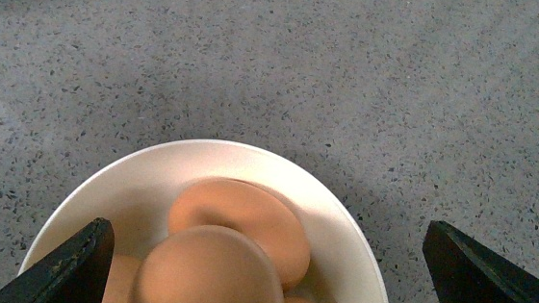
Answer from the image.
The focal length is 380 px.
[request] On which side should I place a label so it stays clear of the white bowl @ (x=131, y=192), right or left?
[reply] Right.
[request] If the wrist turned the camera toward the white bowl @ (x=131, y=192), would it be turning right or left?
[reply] Left.
